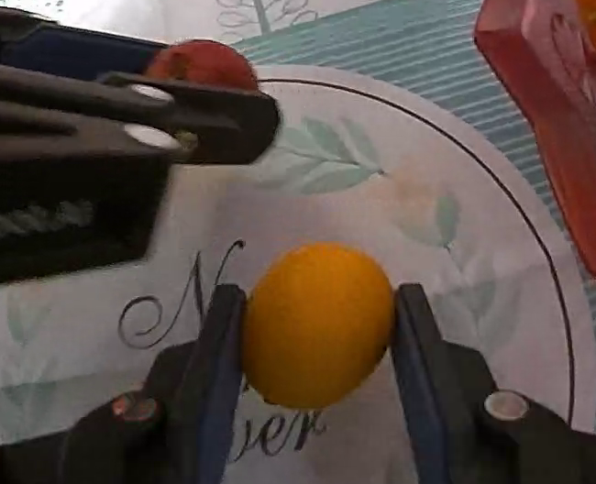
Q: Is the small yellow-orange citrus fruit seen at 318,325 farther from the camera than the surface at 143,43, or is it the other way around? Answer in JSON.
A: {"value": "surface at 143,43"}
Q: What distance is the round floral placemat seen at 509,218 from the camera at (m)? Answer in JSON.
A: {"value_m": 0.154}
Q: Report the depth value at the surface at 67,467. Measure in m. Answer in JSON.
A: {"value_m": 0.070}
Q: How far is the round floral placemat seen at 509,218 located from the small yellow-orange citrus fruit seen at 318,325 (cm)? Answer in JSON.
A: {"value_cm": 7.6}
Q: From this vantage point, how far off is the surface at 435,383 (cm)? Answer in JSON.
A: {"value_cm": 9.1}
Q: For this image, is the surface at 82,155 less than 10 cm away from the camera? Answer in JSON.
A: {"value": true}
